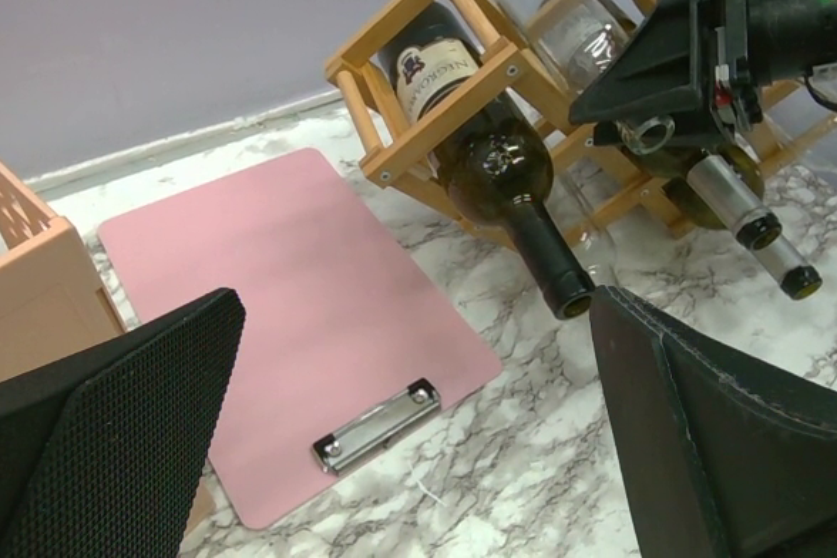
If the camera-carrying gripper advances 30 cm, do the fingertips travel past the point even with the wine rack at [395, 165]? Answer yes or no. yes
Could the fingertips reach the pink clipboard at [356, 330] only by traveling more than 20 cm in a straight line? Answer yes or no. yes
Would the gripper fingertips be able to reach the dark wine bottle at [490, 162] by moving at most 60 cm in a straight line? Answer yes or no. yes
Hey, if someone wanted to slide the wine rack at [395, 165] so it lines up with the gripper, would they push it right or left in the photo? right
If you start at the wine rack at [395, 165] and move toward the pink clipboard at [356, 330] in the picture, do you go down or up? down
